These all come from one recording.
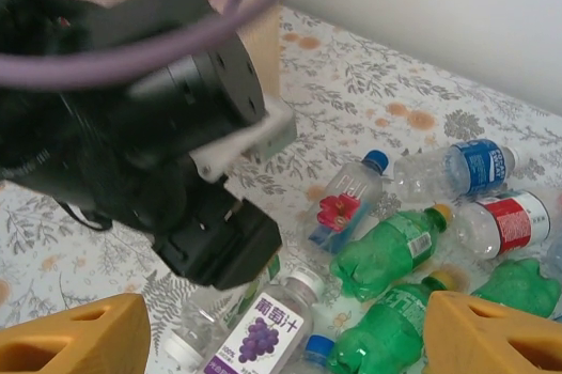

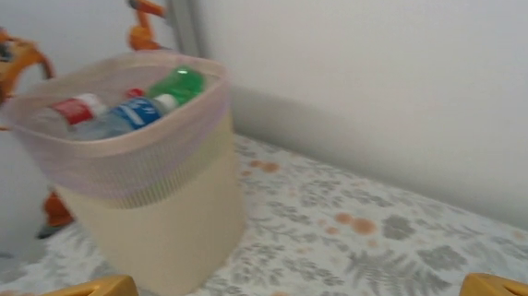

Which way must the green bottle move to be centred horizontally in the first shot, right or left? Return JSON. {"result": "left"}
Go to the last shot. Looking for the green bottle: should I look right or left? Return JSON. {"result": "left"}
